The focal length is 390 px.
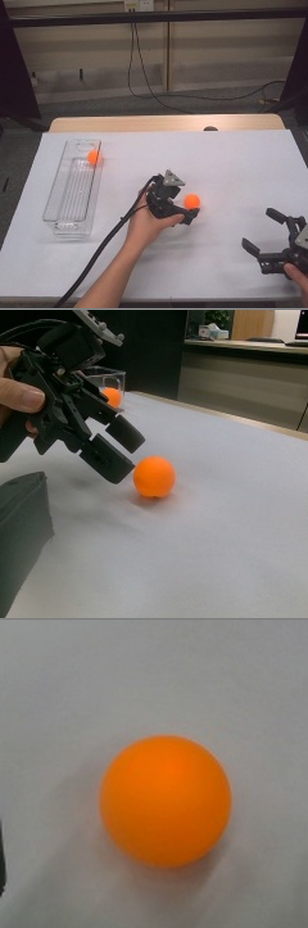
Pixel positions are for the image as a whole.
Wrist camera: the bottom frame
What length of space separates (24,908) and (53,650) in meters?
0.117

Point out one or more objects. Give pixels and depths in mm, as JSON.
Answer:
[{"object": "ball", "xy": [165, 800], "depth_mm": 106}]

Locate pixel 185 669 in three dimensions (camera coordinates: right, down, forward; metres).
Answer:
(0.014, -0.048, 0.187)

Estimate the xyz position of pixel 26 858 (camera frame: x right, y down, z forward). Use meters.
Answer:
(-0.042, 0.028, 0.125)

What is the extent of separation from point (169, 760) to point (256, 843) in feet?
0.183

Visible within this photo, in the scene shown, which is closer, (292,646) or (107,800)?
(107,800)

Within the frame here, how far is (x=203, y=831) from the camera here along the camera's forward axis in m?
0.110

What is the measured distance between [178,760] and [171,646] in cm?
10.3

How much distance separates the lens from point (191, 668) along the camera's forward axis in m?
0.188

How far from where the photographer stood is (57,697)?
6.50 inches

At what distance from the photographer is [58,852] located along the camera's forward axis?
5.04 inches

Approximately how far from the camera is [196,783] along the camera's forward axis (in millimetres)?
107

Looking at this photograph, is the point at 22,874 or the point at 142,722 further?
the point at 142,722

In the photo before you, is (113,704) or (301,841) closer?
(301,841)

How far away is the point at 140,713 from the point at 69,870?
2.92 inches

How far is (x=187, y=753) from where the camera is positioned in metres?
0.112

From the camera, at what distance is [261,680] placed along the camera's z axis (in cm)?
19.1

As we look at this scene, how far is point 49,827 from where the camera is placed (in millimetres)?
132
